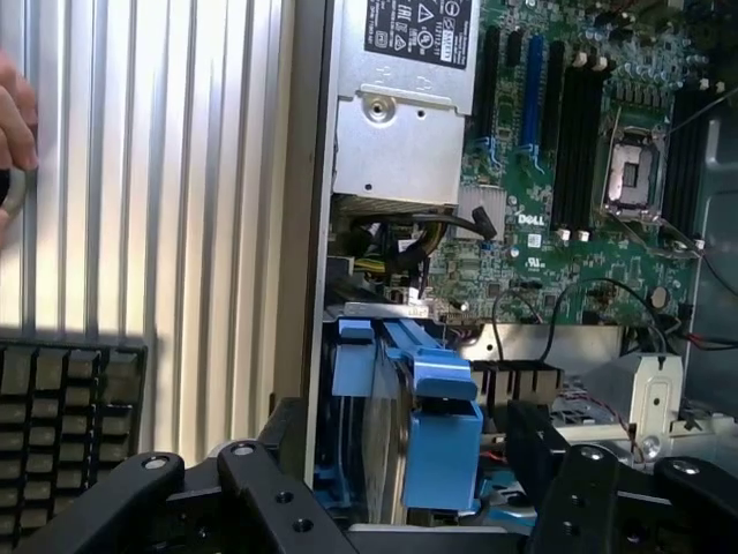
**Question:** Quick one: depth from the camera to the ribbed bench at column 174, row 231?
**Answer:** 13.8 inches

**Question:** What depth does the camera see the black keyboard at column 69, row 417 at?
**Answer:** 12.2 inches

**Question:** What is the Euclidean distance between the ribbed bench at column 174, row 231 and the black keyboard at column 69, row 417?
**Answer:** 5.9 inches

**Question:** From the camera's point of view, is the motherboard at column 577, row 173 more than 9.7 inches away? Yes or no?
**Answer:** yes

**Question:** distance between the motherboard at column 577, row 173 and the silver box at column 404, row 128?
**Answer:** 10.3 inches

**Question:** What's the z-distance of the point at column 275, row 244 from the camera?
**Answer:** 14.6 inches

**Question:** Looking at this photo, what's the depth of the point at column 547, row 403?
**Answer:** 13.3 inches

